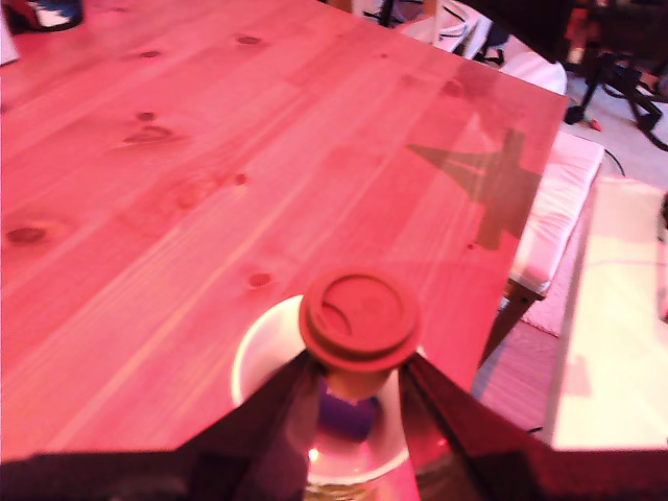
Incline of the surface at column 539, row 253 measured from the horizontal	2°
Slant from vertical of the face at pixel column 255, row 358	24°
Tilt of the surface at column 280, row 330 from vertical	18°
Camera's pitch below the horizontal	48°
